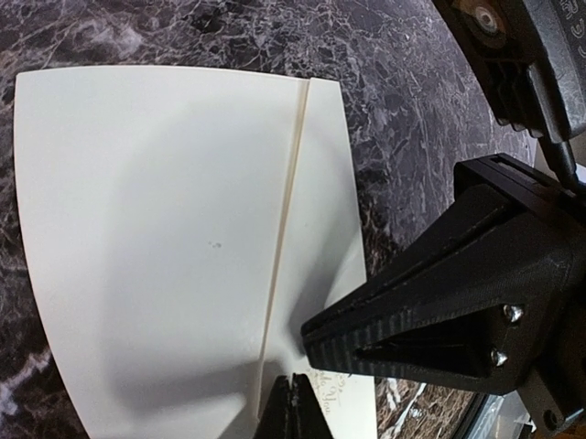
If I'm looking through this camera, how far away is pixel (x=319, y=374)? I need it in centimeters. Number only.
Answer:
10.5
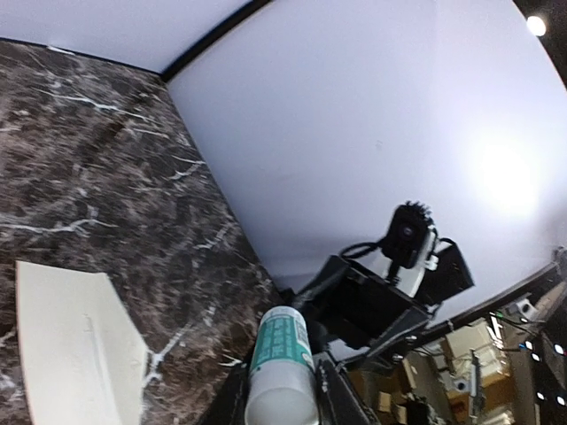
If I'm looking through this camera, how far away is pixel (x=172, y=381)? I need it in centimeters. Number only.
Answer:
37.3
